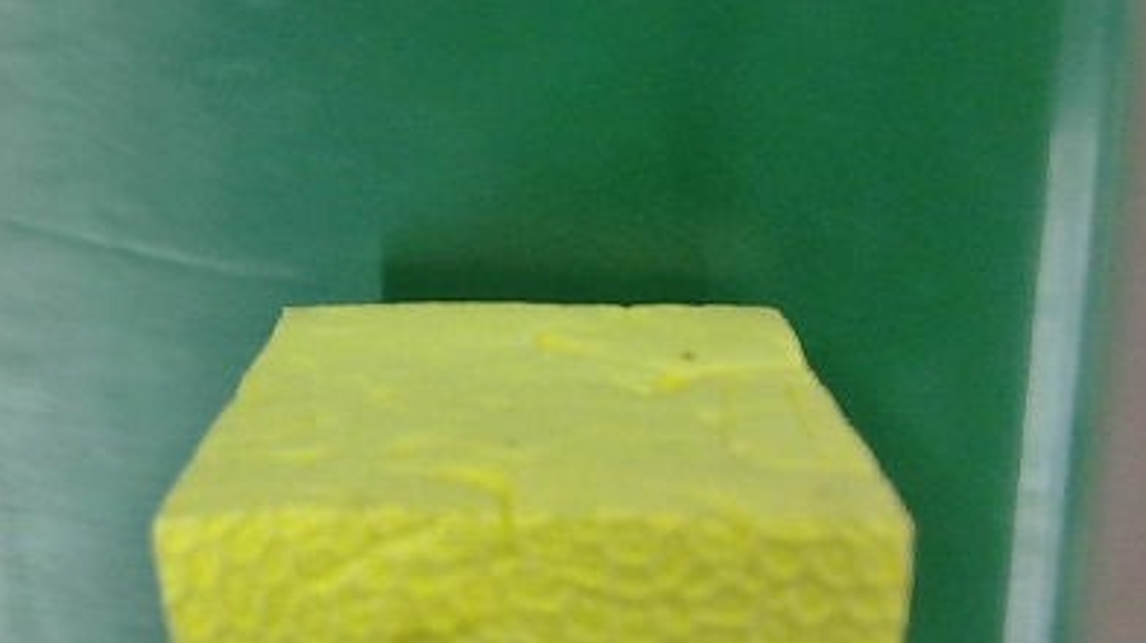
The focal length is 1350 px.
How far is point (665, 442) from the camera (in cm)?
12.0
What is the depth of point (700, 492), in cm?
11.1
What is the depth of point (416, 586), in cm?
11.0
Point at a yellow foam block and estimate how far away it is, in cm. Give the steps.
Location: (536, 588)
Opposite edges: (168, 615), (904, 615)
Apparent size = 904 - 168 = 736 px
True size ≈ 6.1 cm
Depth = focal length · true size / apparent size = 1350 · 6.1 / 736 = 11.2 cm
